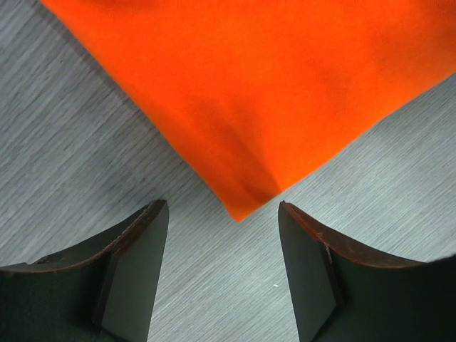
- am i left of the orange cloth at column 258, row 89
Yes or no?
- yes
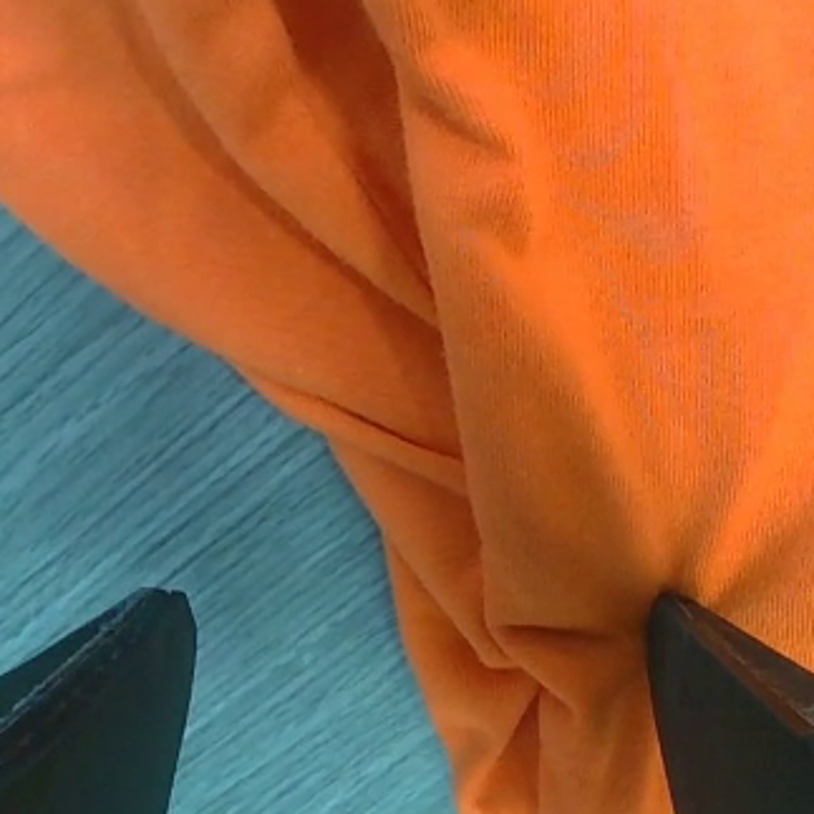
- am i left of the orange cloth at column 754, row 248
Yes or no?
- yes
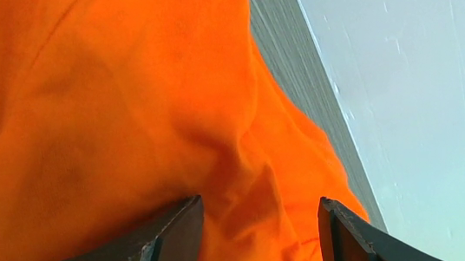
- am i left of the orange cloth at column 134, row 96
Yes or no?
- no
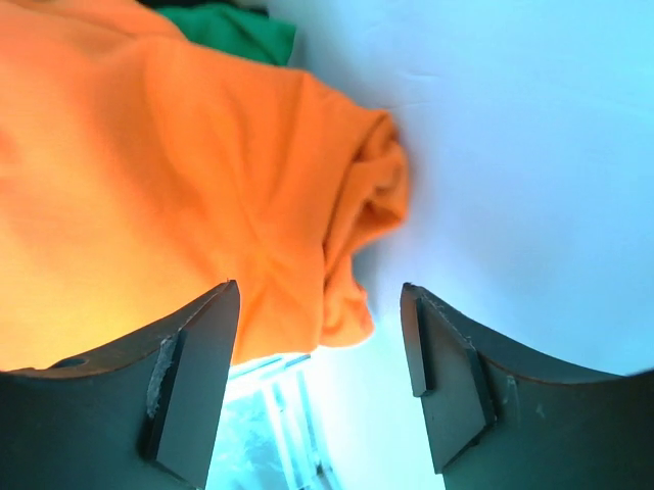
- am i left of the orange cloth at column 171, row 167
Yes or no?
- no
